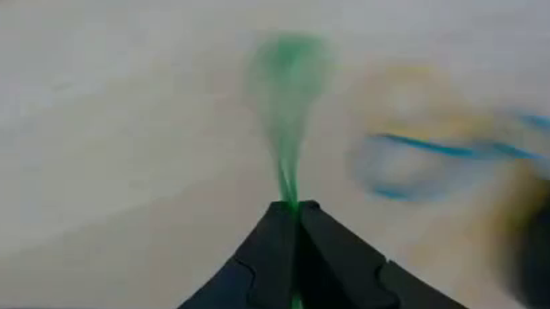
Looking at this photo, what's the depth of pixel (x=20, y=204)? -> It's roughly 16.8 cm from the lens.
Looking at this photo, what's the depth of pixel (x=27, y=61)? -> It's roughly 15.8 cm from the lens.
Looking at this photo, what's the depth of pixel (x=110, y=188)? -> It's roughly 17.2 cm from the lens.
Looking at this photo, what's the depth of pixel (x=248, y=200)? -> It's roughly 18.0 cm from the lens.
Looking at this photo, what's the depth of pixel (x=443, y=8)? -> It's roughly 17.4 cm from the lens.
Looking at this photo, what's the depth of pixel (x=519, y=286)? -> It's roughly 19.6 cm from the lens.
